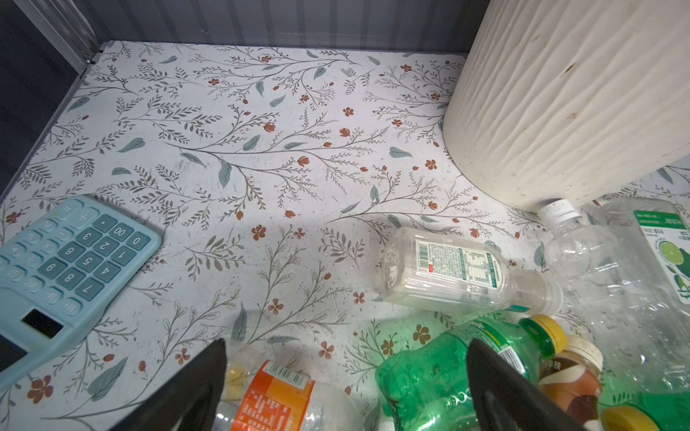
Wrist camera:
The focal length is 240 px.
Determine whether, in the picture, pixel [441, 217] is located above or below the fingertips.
above
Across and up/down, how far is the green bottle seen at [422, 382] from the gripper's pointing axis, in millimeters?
56 mm to the right and 87 mm down
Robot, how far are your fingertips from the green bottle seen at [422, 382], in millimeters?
111 mm
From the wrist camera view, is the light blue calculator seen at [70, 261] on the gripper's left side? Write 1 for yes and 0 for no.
1
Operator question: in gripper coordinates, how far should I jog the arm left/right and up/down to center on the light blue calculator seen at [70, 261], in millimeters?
254 mm to the left and 49 mm down
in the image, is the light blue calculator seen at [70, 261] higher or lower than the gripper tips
higher
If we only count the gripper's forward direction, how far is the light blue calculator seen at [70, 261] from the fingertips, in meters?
0.126 m
